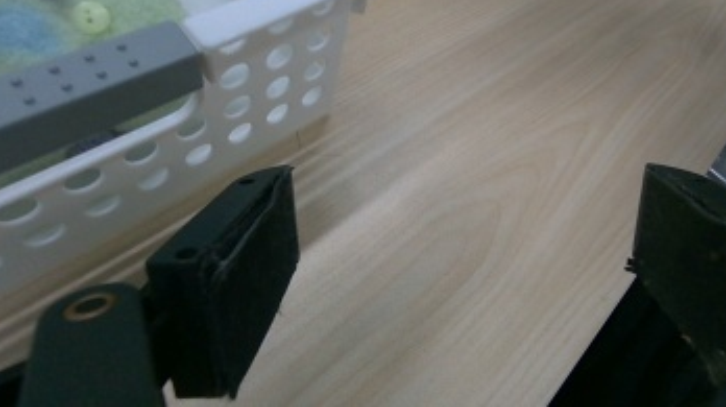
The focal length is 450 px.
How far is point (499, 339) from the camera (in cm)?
16.2
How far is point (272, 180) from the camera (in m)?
0.082
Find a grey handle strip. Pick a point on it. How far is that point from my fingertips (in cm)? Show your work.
Where the fingertips would meet: at (470, 186), depth: about 11.4 cm
Grey handle strip: at (88, 88), depth: about 8.4 cm
Forward = object depth - fingertip depth = 8.4 - 11.4 = -3.0 cm
Right of the fingertips: about -7.4 cm
Down from the fingertips: about -2.0 cm
Straight-line distance = sqrt(forward^2 + right^2 + down^2) = sqrt((-3.0)^2 + (-7.4)^2 + (-2.0)^2) = 8.2 cm
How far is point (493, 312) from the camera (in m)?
0.167
